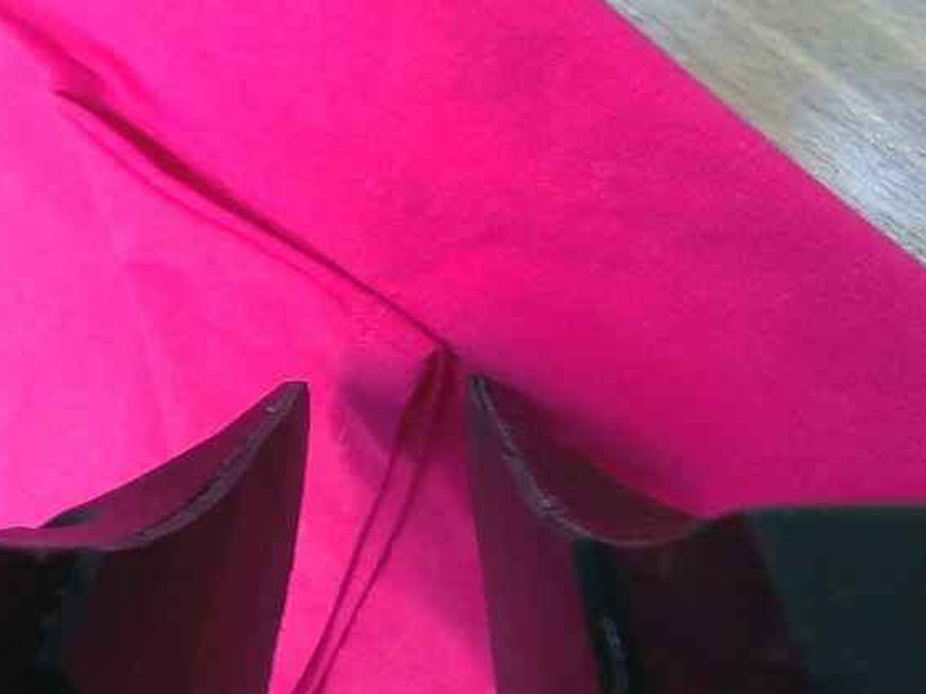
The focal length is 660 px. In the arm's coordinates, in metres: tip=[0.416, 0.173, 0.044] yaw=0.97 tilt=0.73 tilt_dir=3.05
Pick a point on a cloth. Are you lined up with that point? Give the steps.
Cloth: at (209, 156)
Spot straight below the gripper: (391, 388)
Gap right in the image ~ -0.045 m
Gap up in the image ~ 0.054 m
Image right, in the arm's axes = (cos(yaw), sin(yaw)) = (cos(0.97), sin(0.97)) = (0.565, 0.825)
Image up, in the arm's axes = (-sin(yaw), cos(yaw)) = (-0.825, 0.565)
Move = gap right * image right + gap up * image up = -0.045 * (0.565, 0.825) + 0.054 * (-0.825, 0.565) = (-0.070, -0.007) m
New position = tip + move = (0.416, 0.173) + (-0.070, -0.007) = (0.346, 0.166) m
Distance to move = sqrt((-0.070)**2 + (-0.007)**2) = 0.070 m
Lined up (within 0.02 m)? 0.070 >= 0.02, so no
